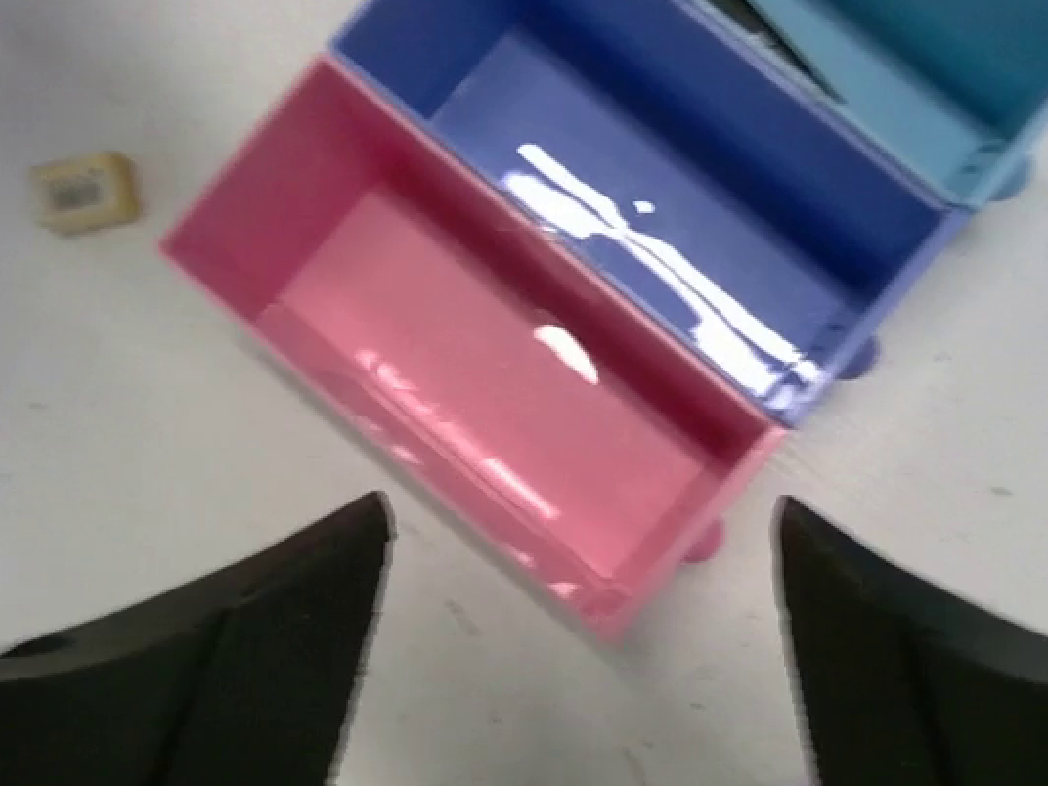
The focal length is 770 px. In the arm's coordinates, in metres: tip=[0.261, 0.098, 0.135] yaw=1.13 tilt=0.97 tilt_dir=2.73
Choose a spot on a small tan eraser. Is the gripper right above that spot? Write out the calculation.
Small tan eraser: pixel (85, 192)
Spot straight below the gripper: (611, 504)
Gap right in the image ≈ -0.191 m
Gap up in the image ≈ 0.111 m
Image right, in the arm's axes = (cos(yaw), sin(yaw)) = (cos(1.13), sin(1.13)) = (0.427, 0.904)
Image up, in the arm's axes = (-sin(yaw), cos(yaw)) = (-0.904, 0.427)
Move = gap right * image right + gap up * image up = -0.191 * (0.427, 0.904) + 0.111 * (-0.904, 0.427) = (-0.182, -0.125) m
Goal = tip + move = (0.261, 0.098) + (-0.182, -0.125) = (0.079, -0.027) m
Distance to move = sqrt((-0.182)^2 + (-0.125)^2) = 0.221 m
Lined up (within 0.02 m)? 0.221 >= 0.02, so no
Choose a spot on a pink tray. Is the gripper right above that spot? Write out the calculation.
Pink tray: pixel (523, 392)
Spot straight below the gripper: (611, 504)
Gap right in the image ≈ -0.031 m
Gap up in the image ≈ 0.040 m
Image right, in the arm's axes = (cos(yaw), sin(yaw)) = (cos(1.13), sin(1.13)) = (0.427, 0.904)
Image up, in the arm's axes = (-sin(yaw), cos(yaw)) = (-0.904, 0.427)
Move = gap right * image right + gap up * image up = -0.031 * (0.427, 0.904) + 0.040 * (-0.904, 0.427) = (-0.049, -0.011) m
Goal = tip + move = (0.261, 0.098) + (-0.049, -0.011) = (0.212, 0.087) m
Distance to move = sqrt((-0.049)^2 + (-0.011)^2) = 0.050 m
Lined up (within 0.02 m)? 0.050 >= 0.02, so no
